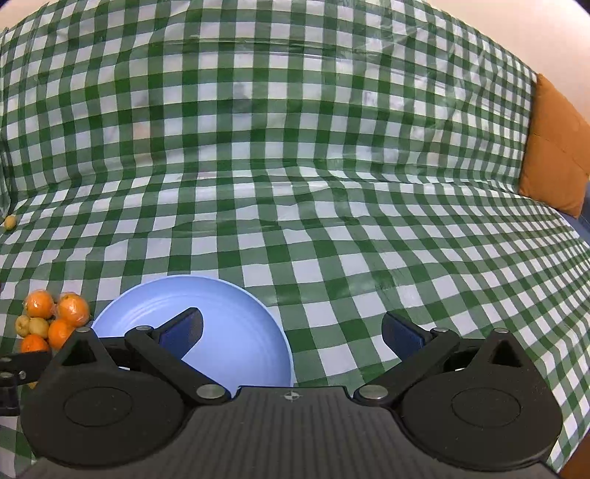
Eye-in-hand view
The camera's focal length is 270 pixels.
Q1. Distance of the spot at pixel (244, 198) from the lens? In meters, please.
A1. 0.417

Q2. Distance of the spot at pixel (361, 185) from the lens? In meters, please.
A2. 0.463

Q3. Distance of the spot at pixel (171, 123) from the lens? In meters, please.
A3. 0.414

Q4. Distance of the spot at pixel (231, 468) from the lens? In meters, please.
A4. 0.035

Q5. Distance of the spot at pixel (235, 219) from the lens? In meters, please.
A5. 0.383

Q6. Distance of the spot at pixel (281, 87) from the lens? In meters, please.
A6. 0.428

